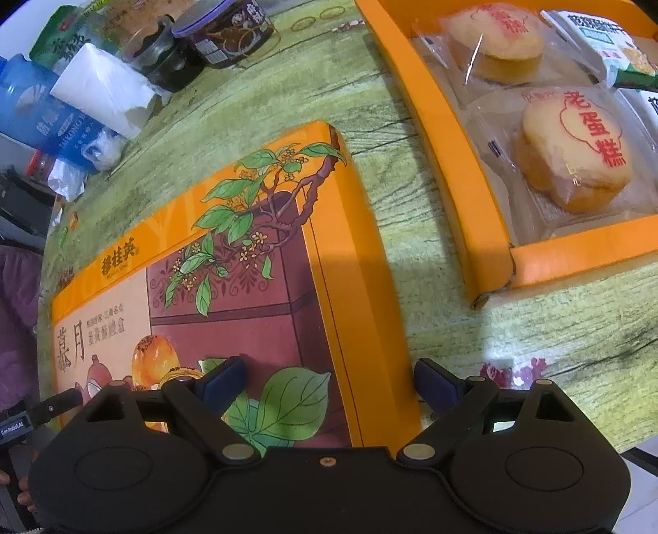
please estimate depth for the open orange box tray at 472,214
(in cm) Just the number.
10.2
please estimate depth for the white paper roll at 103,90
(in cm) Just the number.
23.9
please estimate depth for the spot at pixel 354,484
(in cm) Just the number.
4.6
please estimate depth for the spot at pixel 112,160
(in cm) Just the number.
31.9
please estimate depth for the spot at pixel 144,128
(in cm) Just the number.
32.3
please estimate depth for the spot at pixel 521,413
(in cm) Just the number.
6.2
